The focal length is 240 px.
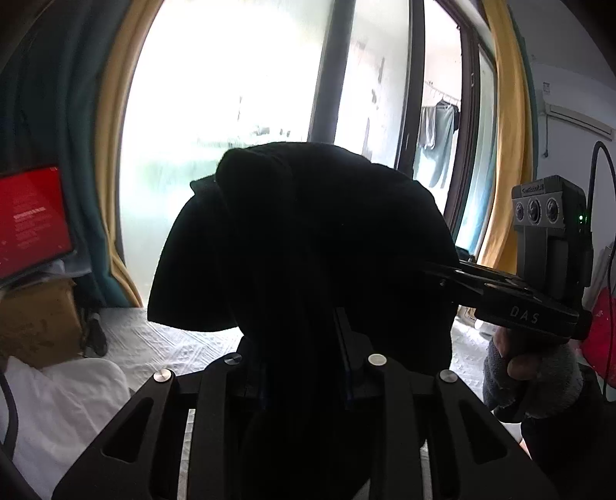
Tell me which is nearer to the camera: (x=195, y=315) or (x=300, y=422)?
(x=300, y=422)

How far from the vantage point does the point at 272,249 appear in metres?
0.098

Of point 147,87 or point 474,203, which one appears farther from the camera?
point 474,203

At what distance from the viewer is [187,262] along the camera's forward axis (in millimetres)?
120

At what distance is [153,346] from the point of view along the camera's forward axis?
326 mm

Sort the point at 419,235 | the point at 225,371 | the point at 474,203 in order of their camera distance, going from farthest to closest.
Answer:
the point at 474,203 > the point at 419,235 > the point at 225,371

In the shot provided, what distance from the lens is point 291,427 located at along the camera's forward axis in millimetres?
86

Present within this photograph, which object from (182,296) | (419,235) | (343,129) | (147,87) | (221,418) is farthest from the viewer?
(343,129)

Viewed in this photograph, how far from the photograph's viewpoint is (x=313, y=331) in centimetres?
9.8

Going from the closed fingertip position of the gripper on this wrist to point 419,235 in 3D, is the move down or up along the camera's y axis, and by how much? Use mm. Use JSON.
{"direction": "up", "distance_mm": 48}

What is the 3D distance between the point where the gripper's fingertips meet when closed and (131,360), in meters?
0.348

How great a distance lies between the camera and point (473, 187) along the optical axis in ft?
3.327

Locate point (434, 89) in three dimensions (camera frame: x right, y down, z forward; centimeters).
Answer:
(113.3, -146.8, 148.2)

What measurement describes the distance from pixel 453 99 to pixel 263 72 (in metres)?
1.995

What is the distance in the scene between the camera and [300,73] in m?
0.439

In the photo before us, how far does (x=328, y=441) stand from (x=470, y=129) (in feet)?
4.409

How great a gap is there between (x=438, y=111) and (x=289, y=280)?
2.094m

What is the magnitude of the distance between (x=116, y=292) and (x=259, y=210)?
17.67 inches

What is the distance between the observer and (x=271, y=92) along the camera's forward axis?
42.9 cm

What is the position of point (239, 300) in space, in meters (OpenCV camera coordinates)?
(-0.029, 0.020, 0.099)

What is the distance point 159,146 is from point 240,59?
0.247 m

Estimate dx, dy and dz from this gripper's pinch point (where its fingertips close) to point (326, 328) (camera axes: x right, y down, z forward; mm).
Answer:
(9, -3, -31)

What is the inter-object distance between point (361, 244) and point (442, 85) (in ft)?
7.697

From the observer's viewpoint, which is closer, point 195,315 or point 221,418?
point 221,418

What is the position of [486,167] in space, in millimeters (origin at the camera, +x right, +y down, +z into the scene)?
(1010, -489, 978)

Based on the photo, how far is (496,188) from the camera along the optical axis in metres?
0.765

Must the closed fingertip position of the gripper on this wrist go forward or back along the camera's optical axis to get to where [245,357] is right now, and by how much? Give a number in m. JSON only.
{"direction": "back", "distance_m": 0.047}
